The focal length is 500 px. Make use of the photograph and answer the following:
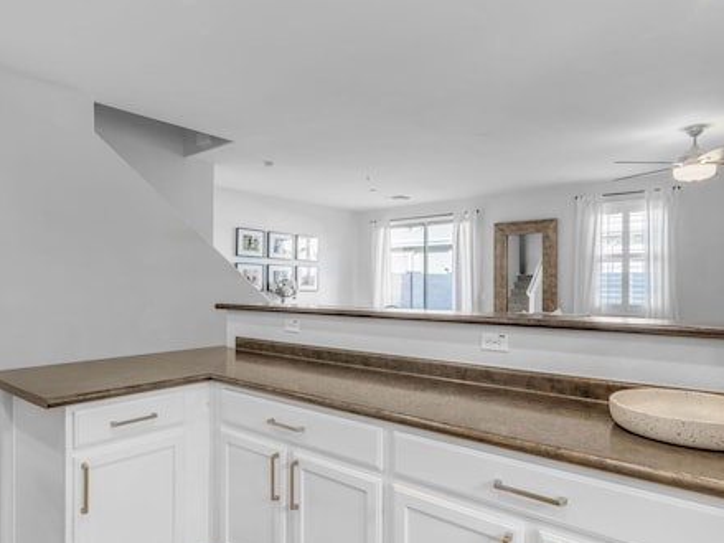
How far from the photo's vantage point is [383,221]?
894 centimetres

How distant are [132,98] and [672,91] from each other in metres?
3.81

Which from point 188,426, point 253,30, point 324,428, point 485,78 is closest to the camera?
point 324,428

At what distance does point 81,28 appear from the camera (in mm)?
2614

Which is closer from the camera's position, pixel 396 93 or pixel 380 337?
pixel 380 337

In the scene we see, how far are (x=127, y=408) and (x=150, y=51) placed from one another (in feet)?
6.99

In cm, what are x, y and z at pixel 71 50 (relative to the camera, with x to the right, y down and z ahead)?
(-169, -128, 284)

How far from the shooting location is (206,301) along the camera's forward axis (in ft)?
13.8

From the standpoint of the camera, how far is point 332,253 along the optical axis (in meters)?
8.64

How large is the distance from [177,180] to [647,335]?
4438 mm

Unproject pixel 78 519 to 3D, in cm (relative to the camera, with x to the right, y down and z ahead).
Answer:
(-99, 86, 168)

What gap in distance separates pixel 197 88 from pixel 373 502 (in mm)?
2982

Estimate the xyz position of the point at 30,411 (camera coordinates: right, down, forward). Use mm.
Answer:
(-1255, 530, 1816)

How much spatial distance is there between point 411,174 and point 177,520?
4.90 meters

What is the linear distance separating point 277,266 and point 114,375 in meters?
5.54

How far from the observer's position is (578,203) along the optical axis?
22.3ft

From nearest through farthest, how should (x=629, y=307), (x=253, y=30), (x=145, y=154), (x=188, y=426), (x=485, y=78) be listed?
(x=188, y=426)
(x=253, y=30)
(x=485, y=78)
(x=145, y=154)
(x=629, y=307)

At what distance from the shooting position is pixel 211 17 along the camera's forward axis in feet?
8.35

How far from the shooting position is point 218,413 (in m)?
2.05

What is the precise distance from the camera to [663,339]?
62.6 inches

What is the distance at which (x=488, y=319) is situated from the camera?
1.91m

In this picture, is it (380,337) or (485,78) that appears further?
(485,78)

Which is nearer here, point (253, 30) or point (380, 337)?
point (380, 337)
